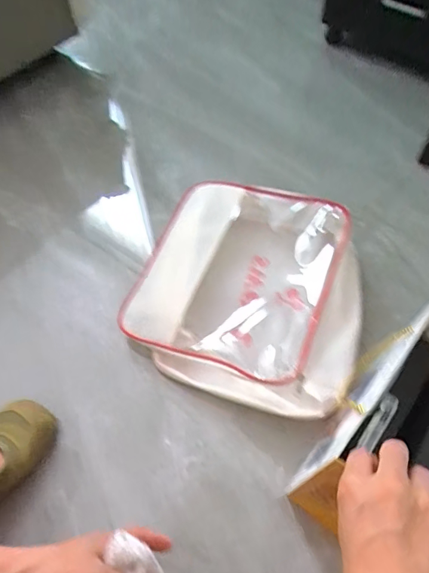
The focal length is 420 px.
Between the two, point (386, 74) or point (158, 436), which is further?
point (386, 74)

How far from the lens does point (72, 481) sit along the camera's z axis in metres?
0.57

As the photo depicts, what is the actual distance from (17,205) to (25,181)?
9.66 inches

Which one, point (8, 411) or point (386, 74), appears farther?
point (386, 74)

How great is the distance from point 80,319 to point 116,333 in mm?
78

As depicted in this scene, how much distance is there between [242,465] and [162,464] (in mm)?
111

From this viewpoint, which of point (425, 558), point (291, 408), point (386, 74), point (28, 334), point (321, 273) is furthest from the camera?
point (386, 74)

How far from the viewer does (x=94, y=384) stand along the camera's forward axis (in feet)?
2.15

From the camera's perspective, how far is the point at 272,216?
75.1 cm

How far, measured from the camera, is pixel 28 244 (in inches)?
35.87

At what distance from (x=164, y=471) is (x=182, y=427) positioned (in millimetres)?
63

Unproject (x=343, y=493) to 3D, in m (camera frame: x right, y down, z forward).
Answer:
(0.088, 0.140, 0.288)

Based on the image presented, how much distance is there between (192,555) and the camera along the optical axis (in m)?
0.54

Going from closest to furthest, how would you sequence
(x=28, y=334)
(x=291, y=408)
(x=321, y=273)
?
(x=291, y=408)
(x=321, y=273)
(x=28, y=334)

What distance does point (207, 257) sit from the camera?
2.344 feet

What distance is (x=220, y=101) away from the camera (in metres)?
1.07

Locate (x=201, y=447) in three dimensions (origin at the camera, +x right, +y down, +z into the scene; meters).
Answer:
(-0.018, 0.227, 0.601)

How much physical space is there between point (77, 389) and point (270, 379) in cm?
29.7

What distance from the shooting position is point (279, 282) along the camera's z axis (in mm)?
672

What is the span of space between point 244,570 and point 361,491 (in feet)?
1.09

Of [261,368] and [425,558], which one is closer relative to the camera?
[425,558]

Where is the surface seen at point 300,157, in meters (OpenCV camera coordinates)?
(0.217, -0.324, 1.070)

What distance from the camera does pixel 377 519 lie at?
0.27 metres
